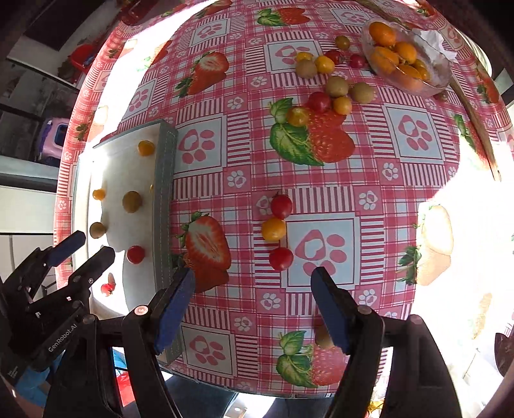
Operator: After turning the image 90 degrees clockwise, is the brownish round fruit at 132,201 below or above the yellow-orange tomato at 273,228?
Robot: above
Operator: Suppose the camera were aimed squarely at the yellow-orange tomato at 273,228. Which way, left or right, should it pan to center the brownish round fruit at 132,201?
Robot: left
